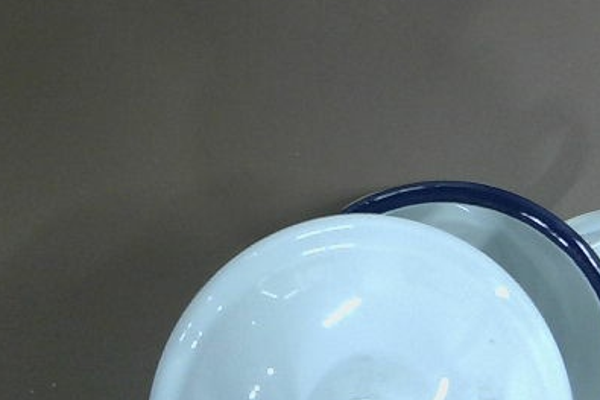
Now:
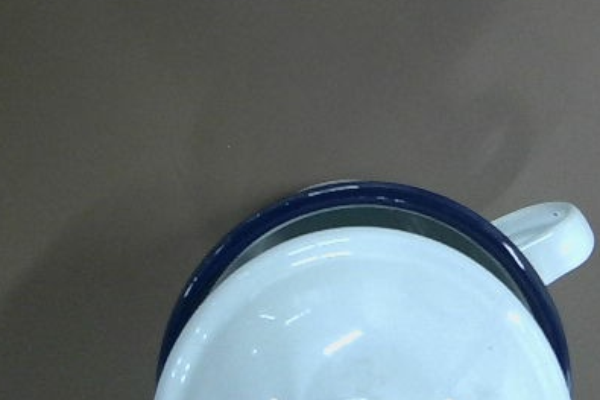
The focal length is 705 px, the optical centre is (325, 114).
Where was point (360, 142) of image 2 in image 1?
[423, 151]
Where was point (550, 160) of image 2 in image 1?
out of view
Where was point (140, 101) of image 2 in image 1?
[214, 108]
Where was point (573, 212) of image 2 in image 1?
out of view
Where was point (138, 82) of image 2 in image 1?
[212, 91]
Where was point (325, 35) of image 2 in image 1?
[391, 48]
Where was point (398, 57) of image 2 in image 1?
[461, 70]
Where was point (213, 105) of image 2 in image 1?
[283, 114]
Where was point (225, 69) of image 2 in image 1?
[295, 79]
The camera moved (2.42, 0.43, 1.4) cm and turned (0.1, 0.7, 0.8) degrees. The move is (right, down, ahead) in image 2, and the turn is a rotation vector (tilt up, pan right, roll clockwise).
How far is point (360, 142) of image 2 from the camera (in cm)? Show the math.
Match in image 1: (423, 151)
Lens distortion: small
With the camera's turn undone = (423, 151) rotated by (-0.1, -0.7, -0.8) degrees = (415, 151)
Shift in x = 415 - 360 = 55 px
Pixels from centre = 415 - 325 = 90 px
Depth = (focal length * move right - pixels from centre * move ahead) / shift = (705 * 2.42 - 90 * 1.4) / 55 = (1706.1 - 126) / 55 = 1580.1 / 55 = 28.7 cm
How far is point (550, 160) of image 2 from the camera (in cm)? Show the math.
Match in image 1: out of view, so can't triangulate
Estimated depth ~ 28.7 cm
